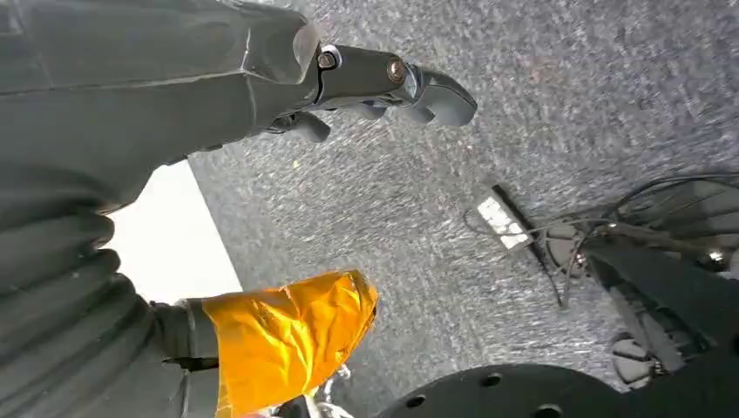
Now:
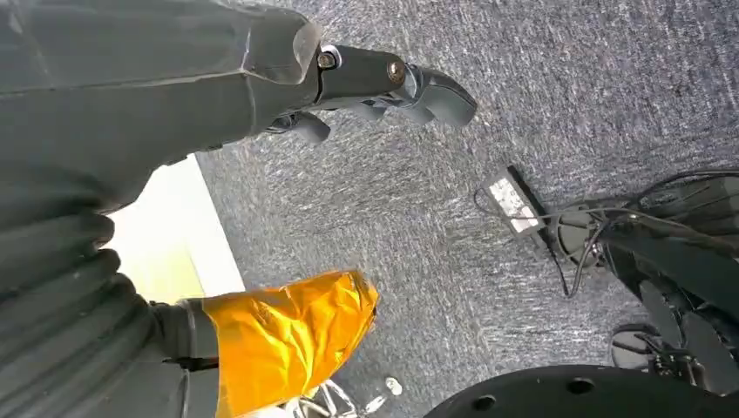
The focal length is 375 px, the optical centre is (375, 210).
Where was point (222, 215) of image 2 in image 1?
[230, 252]
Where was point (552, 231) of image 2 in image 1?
[541, 245]
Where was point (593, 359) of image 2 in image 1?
[597, 370]
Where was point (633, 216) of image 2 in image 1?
[612, 225]
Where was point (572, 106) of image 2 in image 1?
[545, 125]
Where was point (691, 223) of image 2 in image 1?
[667, 228]
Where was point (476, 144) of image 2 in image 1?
[461, 167]
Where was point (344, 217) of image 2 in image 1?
[345, 245]
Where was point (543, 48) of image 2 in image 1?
[513, 74]
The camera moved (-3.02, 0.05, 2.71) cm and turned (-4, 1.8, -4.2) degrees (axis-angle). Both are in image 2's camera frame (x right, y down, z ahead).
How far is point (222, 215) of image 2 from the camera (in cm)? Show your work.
In image 1: (230, 252)
Lens distortion: small
Corrected for the turn = (230, 252) rotated by (4, -1.8, 4.2) degrees = (215, 215)
Shift in x = 215 - 222 = -7 px, too small to triangulate
Estimated depth ≈ 115.3 cm
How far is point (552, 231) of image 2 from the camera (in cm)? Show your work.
In image 1: (541, 245)
Lens distortion: small
Corrected for the turn = (541, 245) rotated by (4, -1.8, 4.2) degrees = (524, 230)
Shift in x = 524 - 552 = -28 px
Pixels from centre = 524 - 375 = 149 px
Depth = (focal length · move right - pixels from centre · move ahead) / shift = (375 · (-3.02) - 149 · 2.71) / (-28) = (-1132.5 - 403.79) / (-28) = -1536.29 / (-28) = 54.9 cm
